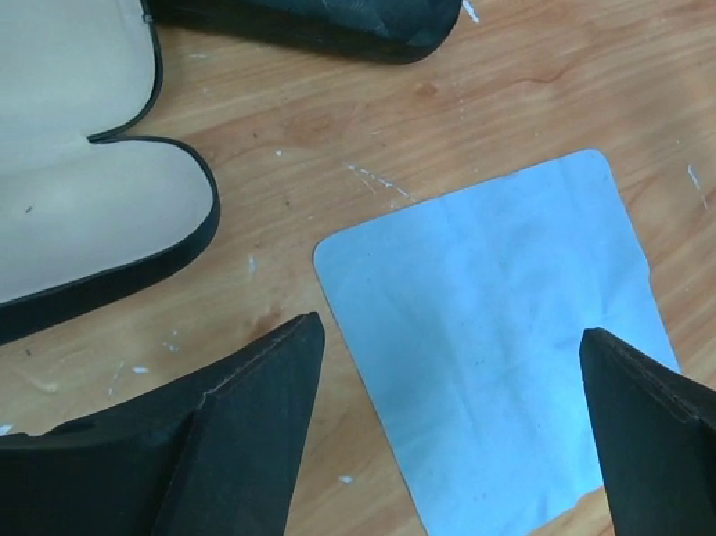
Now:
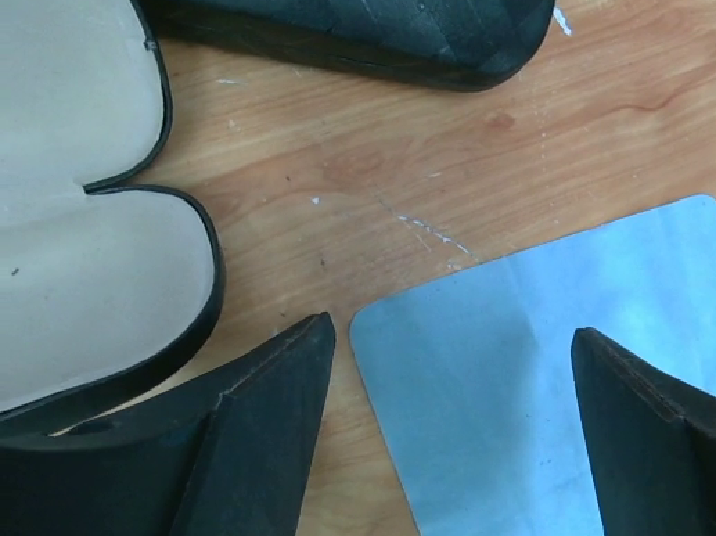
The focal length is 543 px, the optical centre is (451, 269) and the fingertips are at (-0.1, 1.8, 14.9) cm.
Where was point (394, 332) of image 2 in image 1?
[349, 258]
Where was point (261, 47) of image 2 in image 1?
[230, 26]
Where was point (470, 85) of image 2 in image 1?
[400, 57]
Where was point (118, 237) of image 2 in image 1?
[121, 178]
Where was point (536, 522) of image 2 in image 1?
[476, 411]
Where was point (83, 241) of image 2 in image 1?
[89, 183]
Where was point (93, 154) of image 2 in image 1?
[93, 111]
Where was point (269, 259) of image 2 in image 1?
[243, 200]
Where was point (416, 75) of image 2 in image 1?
[357, 49]
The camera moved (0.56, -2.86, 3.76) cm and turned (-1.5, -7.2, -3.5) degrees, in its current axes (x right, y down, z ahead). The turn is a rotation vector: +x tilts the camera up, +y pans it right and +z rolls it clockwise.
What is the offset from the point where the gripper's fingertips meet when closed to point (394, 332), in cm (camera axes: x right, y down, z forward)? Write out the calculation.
In image 1: (349, 258)
Lens distortion: small
Without the rotation = (349, 258) rotated by (1.5, 7.2, 3.5) degrees = (420, 240)
Disparity in y = 240 - 332 = -92 px
Pixels from centre = 240 - 269 = -29 px
Depth = (focal length * move down - pixels from centre * move ahead) / disparity = (543 * (-2.86) - (-29) * 3.76) / (-92) = (-1552.98 - (-109.04)) / (-92) = -1443.94 / (-92) = 15.7 cm
Right of the camera = (x - centre x) * depth / focal length = (394 - 451) * 15.7 / 543 = -1.6 cm
Down from the camera = (y - centre y) * depth / focal length = (332 - 269) * 15.7 / 543 = 1.8 cm
From the fingertips = (right, down, depth) - fingertips = (-1.6, 1.8, 15.7) - (-0.1, 1.8, 14.9) = (-1.5, 0.0, 0.8) cm
Between the fingers? yes
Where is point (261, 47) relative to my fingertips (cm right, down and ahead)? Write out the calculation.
In image 1: (230, 26)
Lens distortion: small
Without the rotation = (230, 26) rotated by (1.5, 7.2, 3.5) degrees = (319, 8)
Disparity in x = 319 - 261 = 58 px
Pixels from centre = 319 - 451 = -132 px
Depth = (focal length * move right - pixels from centre * move ahead) / disparity = (543 * 0.56 - (-132) * 3.76) / 58 = (304.08 - (-496.32)) / 58 = 800.4 / 58 = 13.8 cm
Right of the camera = (x - centre x) * depth / focal length = (261 - 451) * 13.8 / 543 = -4.8 cm
Down from the camera = (y - centre y) * depth / focal length = (47 - 269) * 13.8 / 543 = -5.6 cm
From the fingertips = (right, down, depth) - fingertips = (-4.8, -5.6, 13.8) - (-0.1, 1.8, 14.9) = (-4.7, -7.4, -1.1) cm
Between the fingers? no
